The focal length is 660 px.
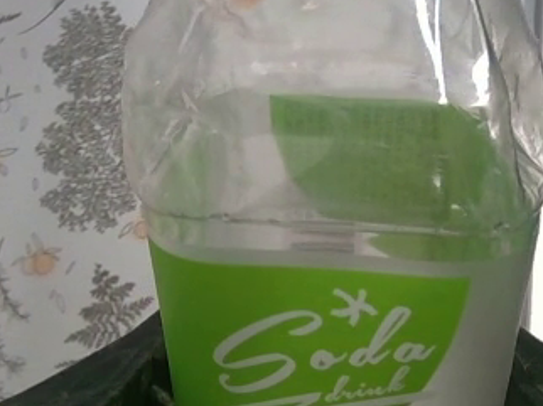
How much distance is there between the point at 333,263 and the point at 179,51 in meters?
0.031

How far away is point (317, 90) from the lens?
2.88 inches

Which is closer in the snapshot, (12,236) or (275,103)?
(275,103)

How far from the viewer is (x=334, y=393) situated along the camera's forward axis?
0.084 metres

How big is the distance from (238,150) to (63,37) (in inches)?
12.32

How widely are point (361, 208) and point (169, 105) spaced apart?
0.026 m

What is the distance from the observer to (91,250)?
338mm

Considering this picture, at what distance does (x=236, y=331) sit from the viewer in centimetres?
8.2

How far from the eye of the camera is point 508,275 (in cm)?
7.8

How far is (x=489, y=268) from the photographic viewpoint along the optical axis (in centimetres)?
7.6

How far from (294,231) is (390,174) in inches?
0.50

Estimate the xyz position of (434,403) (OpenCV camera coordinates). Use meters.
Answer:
(0.021, 0.026, 0.084)

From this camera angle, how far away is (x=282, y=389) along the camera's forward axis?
85 millimetres

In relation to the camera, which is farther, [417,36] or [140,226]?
[140,226]

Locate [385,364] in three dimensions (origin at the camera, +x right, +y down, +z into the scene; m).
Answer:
(0.014, 0.020, 0.081)

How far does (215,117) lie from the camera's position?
7.7 centimetres

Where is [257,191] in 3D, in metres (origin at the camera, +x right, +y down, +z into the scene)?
(-0.002, -0.001, 0.076)

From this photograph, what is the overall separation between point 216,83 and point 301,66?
0.010 meters

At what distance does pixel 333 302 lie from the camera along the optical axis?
78 mm

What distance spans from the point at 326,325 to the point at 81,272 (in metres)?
0.277
